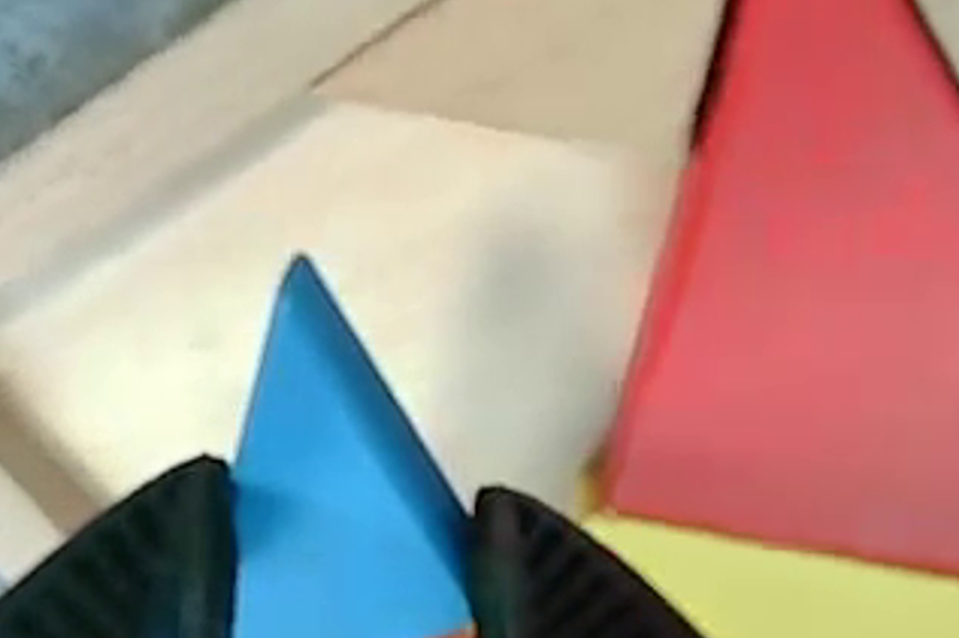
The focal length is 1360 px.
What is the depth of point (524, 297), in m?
0.14
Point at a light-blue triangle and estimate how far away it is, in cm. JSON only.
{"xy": [352, 524], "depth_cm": 11.8}
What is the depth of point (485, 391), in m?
0.15
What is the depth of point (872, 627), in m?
0.15
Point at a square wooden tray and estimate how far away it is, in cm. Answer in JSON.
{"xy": [446, 107], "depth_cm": 12.6}
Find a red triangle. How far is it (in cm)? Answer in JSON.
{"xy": [875, 379], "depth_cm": 13.6}
